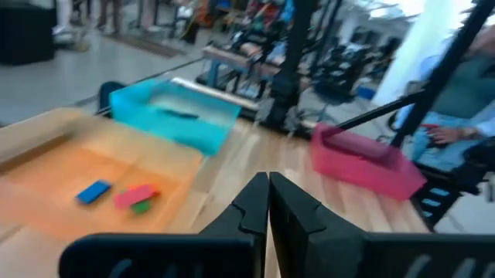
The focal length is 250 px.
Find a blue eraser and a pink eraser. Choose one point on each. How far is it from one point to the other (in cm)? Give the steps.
Blue eraser: at (100, 186), depth ≈ 37.1 cm
Pink eraser: at (140, 193), depth ≈ 36.4 cm
Offset in the image plane ≈ 6.3 cm
Depth offset = 37.1 - 36.4 = 0.7 cm
Distance = √(offset in the image plane² + depth offset²) = √(6.3² + 0.7²) = 6.3 cm
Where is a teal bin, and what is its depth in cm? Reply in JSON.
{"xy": [167, 119], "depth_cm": 52.4}
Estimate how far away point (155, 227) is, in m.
0.341
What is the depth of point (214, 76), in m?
1.848
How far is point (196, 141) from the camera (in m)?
0.526
